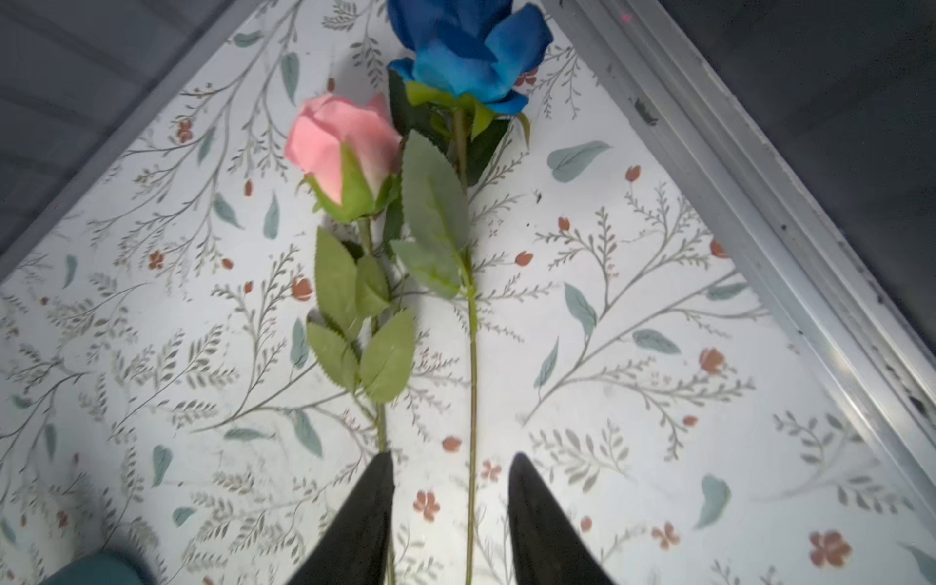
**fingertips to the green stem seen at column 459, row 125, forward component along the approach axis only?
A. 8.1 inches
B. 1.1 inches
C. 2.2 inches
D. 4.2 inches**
D

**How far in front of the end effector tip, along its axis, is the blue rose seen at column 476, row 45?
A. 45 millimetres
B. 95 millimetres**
B

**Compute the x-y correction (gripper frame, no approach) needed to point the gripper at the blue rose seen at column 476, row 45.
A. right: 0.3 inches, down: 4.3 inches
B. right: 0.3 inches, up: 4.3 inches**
B

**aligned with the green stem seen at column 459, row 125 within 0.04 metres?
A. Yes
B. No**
B

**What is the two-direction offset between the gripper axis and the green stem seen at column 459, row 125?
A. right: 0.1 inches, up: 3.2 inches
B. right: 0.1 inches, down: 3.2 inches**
A

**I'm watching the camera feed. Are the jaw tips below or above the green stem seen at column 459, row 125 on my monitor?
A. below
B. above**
A

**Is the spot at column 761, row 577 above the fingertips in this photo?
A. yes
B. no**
B

